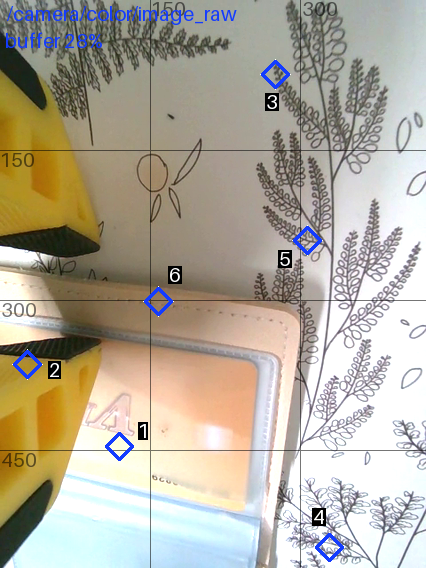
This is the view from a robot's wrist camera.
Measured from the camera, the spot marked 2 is 65 mm away.
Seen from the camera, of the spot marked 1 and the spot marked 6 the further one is the spot marked 1.
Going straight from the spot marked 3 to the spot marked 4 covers 140 mm.
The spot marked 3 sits 69 mm from the camera.
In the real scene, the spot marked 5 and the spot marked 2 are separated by 64 mm, point to point.
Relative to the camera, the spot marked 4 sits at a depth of 115 mm.
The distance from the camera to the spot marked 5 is 80 mm.
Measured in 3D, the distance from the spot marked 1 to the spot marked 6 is 56 mm.
